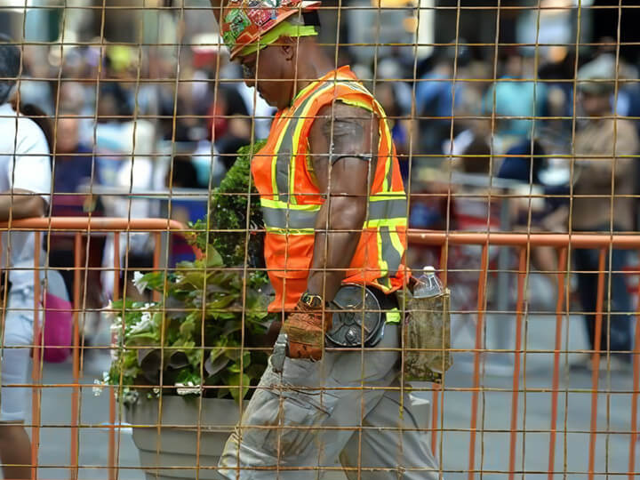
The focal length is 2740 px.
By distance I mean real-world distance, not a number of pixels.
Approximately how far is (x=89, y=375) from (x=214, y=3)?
11.5 metres

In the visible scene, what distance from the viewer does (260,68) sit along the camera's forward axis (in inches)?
341

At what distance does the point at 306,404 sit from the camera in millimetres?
8360

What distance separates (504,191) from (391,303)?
54.5ft

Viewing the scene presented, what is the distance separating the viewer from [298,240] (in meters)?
8.55

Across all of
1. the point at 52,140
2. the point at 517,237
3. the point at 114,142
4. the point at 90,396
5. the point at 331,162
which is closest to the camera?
the point at 331,162

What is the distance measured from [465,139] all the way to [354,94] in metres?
20.4

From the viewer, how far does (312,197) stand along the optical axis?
8.45 metres

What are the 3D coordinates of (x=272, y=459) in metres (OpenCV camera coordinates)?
(-0.14, 0.67, 8.34)

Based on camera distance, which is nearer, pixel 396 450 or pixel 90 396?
pixel 396 450

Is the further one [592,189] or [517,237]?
[592,189]

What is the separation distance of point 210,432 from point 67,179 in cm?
1328

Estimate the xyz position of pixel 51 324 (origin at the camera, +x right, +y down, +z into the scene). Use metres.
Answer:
(-1.26, 0.40, 12.85)

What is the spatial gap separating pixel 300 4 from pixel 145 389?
6.27 feet

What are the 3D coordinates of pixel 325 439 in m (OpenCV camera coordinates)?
(0.02, 0.62, 8.52)

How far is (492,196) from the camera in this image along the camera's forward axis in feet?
25.1

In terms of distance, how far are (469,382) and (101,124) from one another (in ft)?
32.5

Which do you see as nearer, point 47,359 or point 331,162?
point 331,162

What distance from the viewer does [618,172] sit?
24.4 metres

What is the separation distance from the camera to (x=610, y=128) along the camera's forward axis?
23231 mm

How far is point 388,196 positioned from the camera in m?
8.50

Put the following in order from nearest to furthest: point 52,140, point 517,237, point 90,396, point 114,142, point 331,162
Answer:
point 331,162, point 517,237, point 52,140, point 90,396, point 114,142

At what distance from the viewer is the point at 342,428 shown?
848 cm
